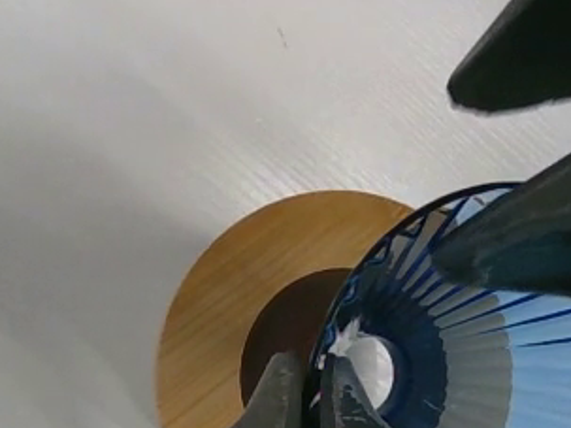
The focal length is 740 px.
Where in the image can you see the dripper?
(562,393)

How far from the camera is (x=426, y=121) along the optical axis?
37.0 centimetres

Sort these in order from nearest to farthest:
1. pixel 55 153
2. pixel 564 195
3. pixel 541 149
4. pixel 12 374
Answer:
pixel 564 195 < pixel 12 374 < pixel 55 153 < pixel 541 149

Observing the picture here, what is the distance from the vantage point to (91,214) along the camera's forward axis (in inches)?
12.67

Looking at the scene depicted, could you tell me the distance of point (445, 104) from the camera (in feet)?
1.227

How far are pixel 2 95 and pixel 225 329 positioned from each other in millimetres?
162

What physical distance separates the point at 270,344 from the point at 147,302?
108mm

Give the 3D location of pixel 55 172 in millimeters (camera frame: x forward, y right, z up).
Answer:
(321, -98, 17)

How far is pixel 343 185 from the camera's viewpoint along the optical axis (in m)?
0.353

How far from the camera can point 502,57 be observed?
167 mm

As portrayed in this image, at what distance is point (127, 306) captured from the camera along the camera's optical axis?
12.53 inches

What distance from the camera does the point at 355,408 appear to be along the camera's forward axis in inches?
4.34

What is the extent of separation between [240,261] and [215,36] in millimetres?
152

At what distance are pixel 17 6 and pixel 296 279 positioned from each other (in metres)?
0.187

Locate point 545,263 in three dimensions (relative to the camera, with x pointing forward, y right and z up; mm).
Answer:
(147, 53, -10)

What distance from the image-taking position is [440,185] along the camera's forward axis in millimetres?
366

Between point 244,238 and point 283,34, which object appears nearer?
point 244,238

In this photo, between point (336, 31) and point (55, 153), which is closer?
point (55, 153)
